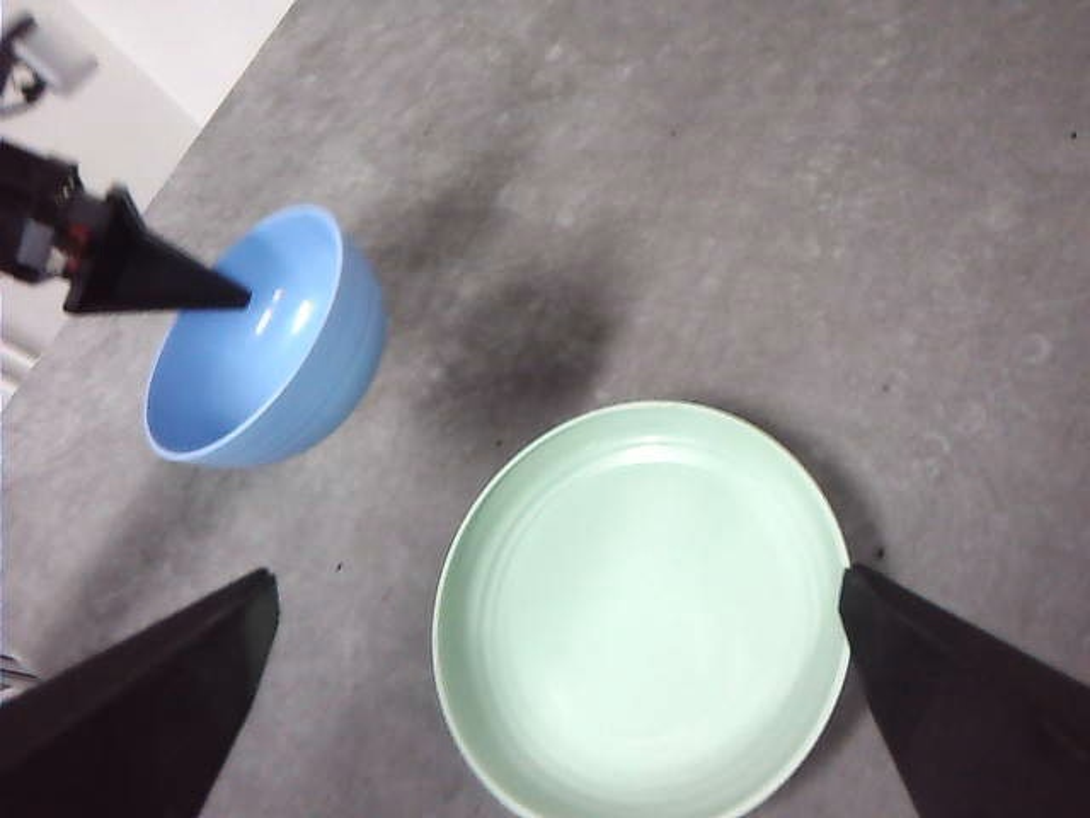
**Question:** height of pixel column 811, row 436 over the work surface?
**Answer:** 0.000 meters

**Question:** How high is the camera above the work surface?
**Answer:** 0.348 meters

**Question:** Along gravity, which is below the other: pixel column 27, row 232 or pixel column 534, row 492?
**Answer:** Pixel column 534, row 492

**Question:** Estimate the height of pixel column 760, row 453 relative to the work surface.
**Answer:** 0.024 meters

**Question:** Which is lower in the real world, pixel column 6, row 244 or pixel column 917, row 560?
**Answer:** Pixel column 917, row 560

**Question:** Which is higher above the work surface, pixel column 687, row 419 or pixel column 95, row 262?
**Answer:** Pixel column 95, row 262

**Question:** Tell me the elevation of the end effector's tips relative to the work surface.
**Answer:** 0.239 meters

